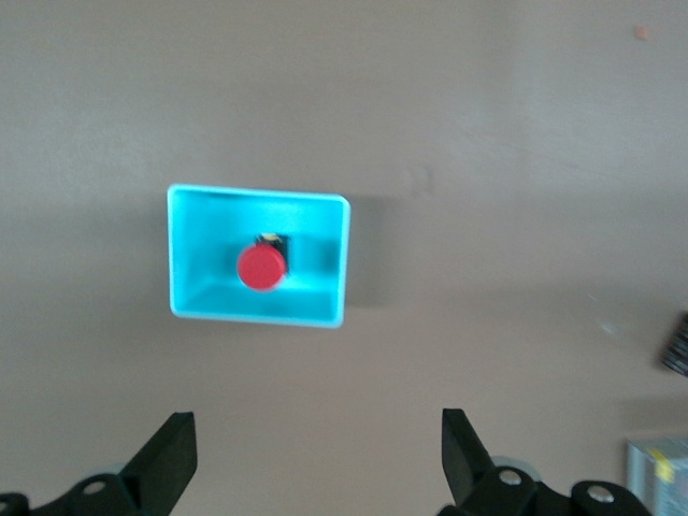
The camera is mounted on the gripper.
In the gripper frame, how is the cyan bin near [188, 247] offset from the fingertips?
Left: 5.0 inches, up: 2.3 inches, forward: 8.0 inches.
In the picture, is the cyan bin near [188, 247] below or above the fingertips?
Above.
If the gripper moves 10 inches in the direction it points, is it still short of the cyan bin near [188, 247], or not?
No.
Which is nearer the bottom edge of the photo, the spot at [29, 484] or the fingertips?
The spot at [29, 484].
